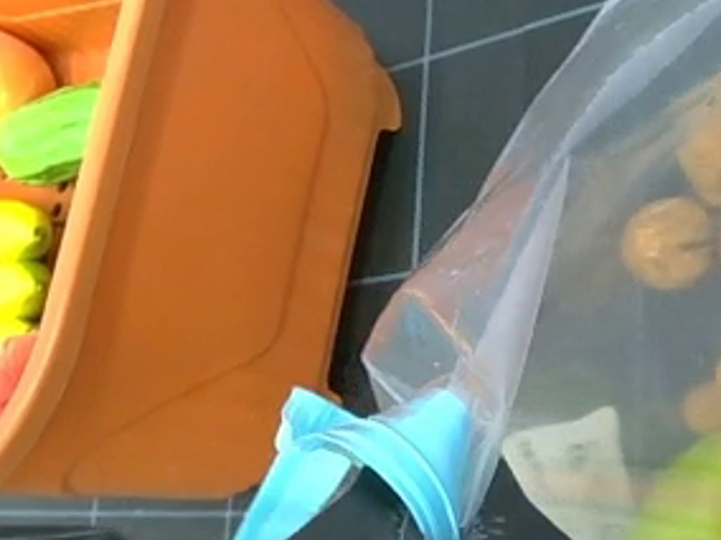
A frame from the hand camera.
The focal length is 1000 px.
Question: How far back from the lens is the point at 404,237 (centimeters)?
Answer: ~46.0 centimeters

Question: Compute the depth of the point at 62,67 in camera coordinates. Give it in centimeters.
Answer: ~63.8 centimeters

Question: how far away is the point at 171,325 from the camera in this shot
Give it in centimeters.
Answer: ~36.3 centimeters

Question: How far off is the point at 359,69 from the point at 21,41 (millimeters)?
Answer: ~272 millimeters

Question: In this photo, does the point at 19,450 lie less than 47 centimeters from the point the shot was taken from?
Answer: yes

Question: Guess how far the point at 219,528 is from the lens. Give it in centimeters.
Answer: ~48.5 centimeters

